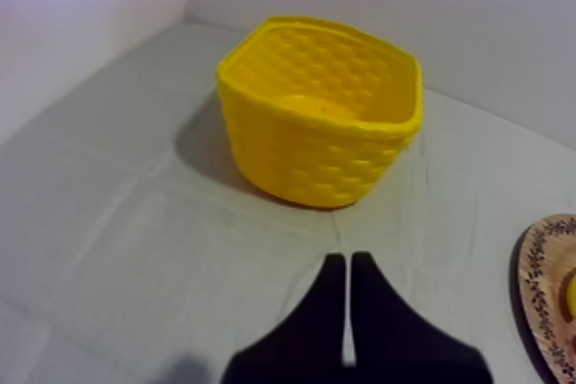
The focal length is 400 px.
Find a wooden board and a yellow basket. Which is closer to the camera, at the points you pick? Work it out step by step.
Wooden board: pixel (533, 296), depth ≈ 36.2 cm
Yellow basket: pixel (306, 154), depth ≈ 32.8 cm
Compare the depths: 32.8 < 36.2
Closer: yellow basket
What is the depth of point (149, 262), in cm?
29.7
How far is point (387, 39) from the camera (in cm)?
62.5
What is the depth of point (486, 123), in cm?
63.5
